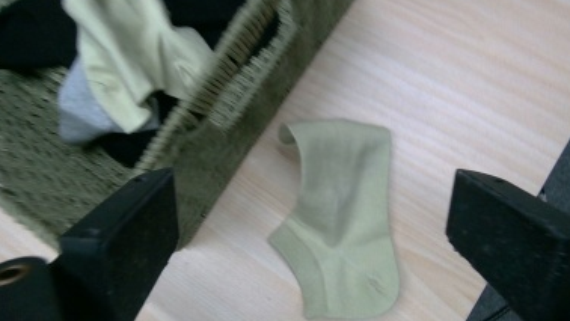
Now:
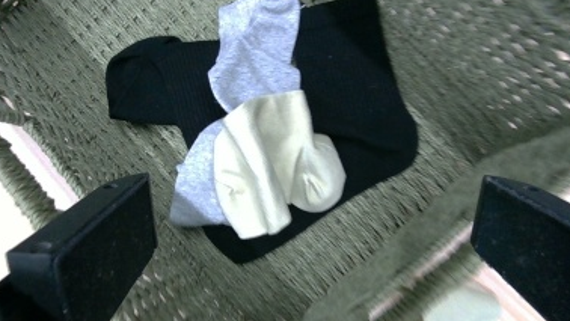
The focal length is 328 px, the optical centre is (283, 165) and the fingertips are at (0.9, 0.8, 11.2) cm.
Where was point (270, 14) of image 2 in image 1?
out of view
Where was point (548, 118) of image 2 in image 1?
out of view
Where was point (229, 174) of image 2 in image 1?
[98, 71]
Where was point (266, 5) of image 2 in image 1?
out of view
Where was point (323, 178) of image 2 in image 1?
[190, 58]
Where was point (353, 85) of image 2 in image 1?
out of view
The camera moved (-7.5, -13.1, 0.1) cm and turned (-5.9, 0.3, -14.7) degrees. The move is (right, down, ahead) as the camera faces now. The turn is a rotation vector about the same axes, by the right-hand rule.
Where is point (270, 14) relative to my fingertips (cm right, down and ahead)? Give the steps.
Same point in image 1: out of view, so can't triangulate
Depth ~ 25.1 cm
Right of the camera = (x - centre x) * depth / focal length = (270 - 283) * 25.1 / 328 = -1.0 cm
Down from the camera = (y - centre y) * depth / focal length = (14 - 165) * 25.1 / 328 = -11.6 cm
Offset = (right, down, depth) - fingertips = (-1.0, -11.6, 25.1) - (0.9, 0.8, 11.2) = (-1.9, -12.4, 13.9) cm
Between the fingers? no
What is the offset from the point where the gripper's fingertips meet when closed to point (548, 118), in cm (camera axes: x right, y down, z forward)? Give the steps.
Same point in image 1: out of view, so can't triangulate
Depth ~ 19.9 cm
Right of the camera = (x - centre x) * depth / focal length = (548 - 283) * 19.9 / 328 = 16.1 cm
Down from the camera = (y - centre y) * depth / focal length = (118 - 165) * 19.9 / 328 = -2.9 cm
Offset = (right, down, depth) - fingertips = (16.1, -2.9, 19.9) - (0.9, 0.8, 11.2) = (15.2, -3.7, 8.7) cm
Between the fingers? no
